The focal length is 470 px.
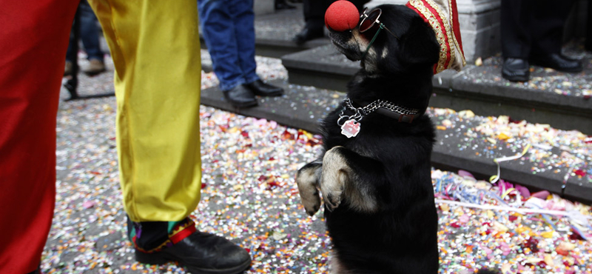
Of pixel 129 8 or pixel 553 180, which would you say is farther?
pixel 553 180

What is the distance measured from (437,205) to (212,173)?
1.36m

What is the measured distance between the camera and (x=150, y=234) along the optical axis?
1.98 meters

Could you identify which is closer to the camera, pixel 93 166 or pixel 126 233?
pixel 126 233

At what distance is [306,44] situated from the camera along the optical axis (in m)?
4.93

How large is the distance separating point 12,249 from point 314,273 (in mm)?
1122

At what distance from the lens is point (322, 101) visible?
3.81 meters

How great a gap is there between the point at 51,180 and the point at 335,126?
1050 millimetres

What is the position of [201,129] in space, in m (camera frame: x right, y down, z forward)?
(-0.74, -0.06, 3.71)

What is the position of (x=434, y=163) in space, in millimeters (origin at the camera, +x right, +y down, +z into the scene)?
(842, 160, 2881)

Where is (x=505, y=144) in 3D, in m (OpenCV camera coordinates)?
(1.28, 0.04, 2.88)

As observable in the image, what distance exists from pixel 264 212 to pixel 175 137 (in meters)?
0.81

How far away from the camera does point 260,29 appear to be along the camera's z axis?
234 inches

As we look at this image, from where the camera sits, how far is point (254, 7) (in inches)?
285

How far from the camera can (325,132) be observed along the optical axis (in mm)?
1755

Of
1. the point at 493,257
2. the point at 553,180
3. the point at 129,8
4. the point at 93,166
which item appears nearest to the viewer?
the point at 129,8

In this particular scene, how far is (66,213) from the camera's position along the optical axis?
2547 mm

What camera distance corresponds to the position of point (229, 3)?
12.0 feet

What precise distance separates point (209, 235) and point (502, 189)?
5.29 ft

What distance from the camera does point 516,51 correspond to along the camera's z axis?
11.1ft

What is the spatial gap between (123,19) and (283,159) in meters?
1.62

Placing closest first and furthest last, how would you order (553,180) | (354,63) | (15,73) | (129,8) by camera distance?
(15,73), (129,8), (553,180), (354,63)
